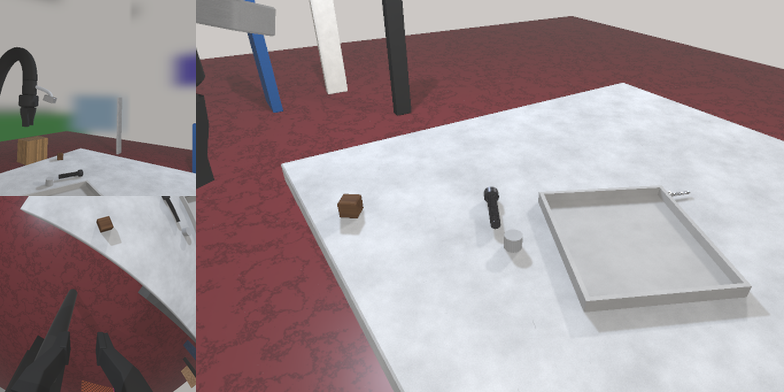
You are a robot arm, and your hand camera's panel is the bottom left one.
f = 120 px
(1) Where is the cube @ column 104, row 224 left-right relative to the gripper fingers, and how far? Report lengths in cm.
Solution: Close to 3.3 cm to the right.
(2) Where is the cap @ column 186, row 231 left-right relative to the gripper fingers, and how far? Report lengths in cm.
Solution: Close to 22.1 cm to the right.
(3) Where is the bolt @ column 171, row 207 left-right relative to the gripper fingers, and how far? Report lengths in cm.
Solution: Close to 18.3 cm to the right.
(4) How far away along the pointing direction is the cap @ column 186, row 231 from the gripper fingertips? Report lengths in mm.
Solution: 95 mm or so.
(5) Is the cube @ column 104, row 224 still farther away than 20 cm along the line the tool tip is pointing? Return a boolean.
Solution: False
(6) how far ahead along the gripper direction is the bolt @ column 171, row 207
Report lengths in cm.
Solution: About 10.0 cm, forward only.
